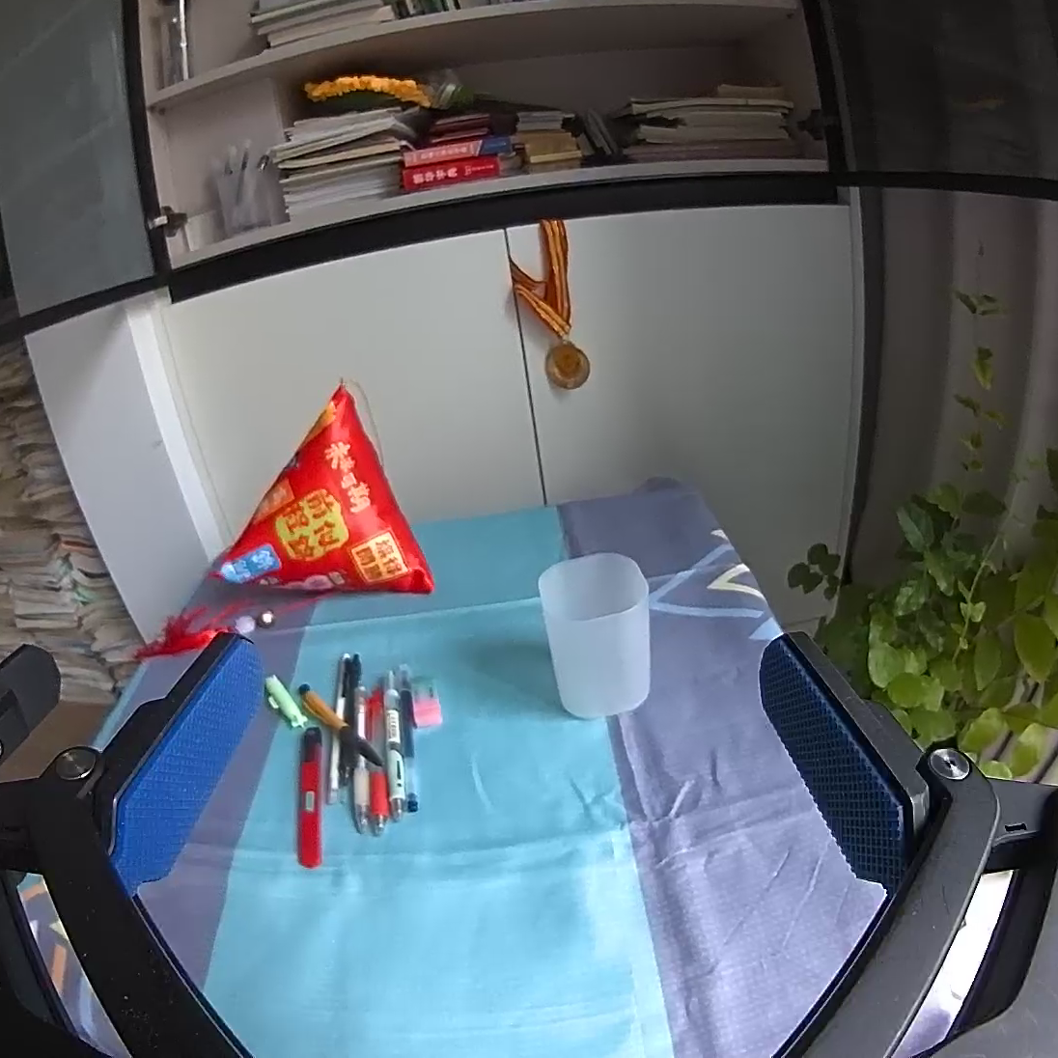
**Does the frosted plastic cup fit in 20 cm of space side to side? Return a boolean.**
True

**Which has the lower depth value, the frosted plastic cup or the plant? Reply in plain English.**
Out of the frosted plastic cup and the plant, closest to the camera is the frosted plastic cup.

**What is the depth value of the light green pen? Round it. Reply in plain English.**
Relative to the camera, the light green pen sits at a depth of 42 cm.

